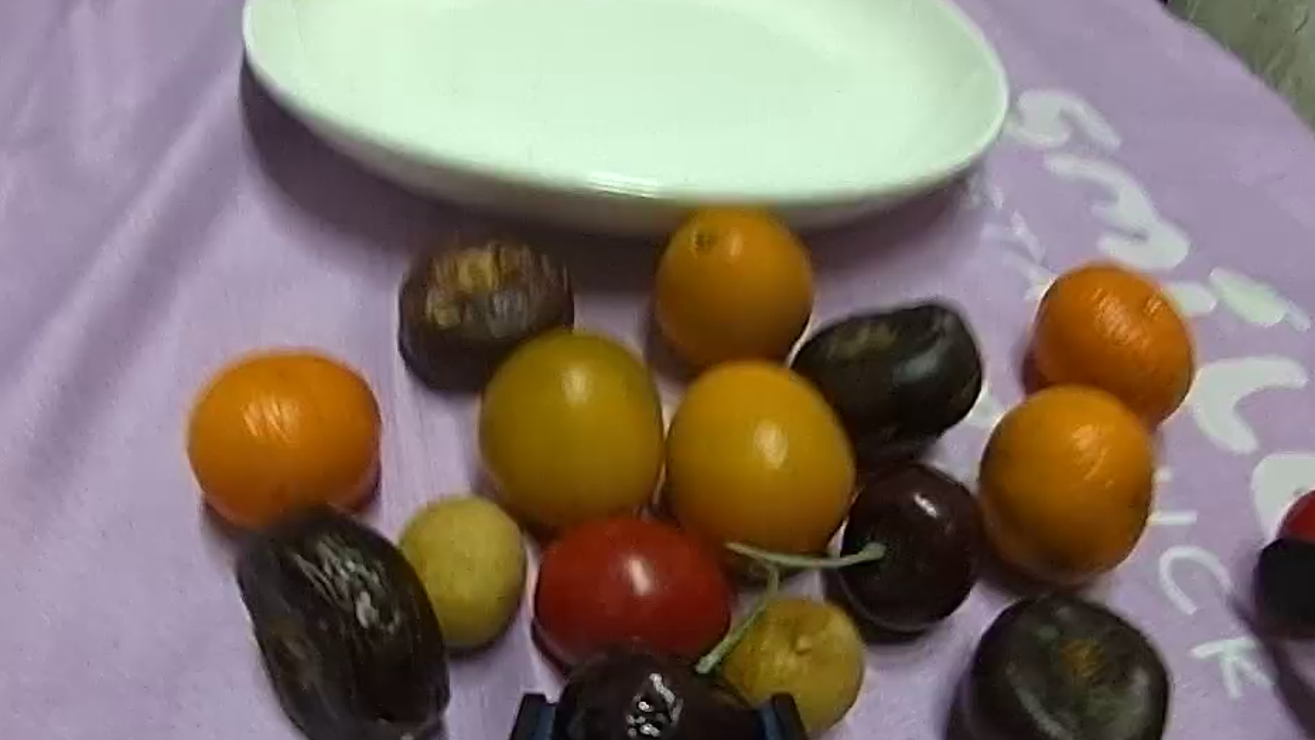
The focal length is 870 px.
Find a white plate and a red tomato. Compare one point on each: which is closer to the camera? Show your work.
White plate: at (610, 54), depth: about 27.6 cm
Red tomato: at (618, 577), depth: about 13.9 cm
Depths: 13.9 < 27.6
Closer to the camera: red tomato
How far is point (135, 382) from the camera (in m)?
0.17
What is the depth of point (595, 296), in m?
0.21
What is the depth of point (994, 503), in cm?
16.6
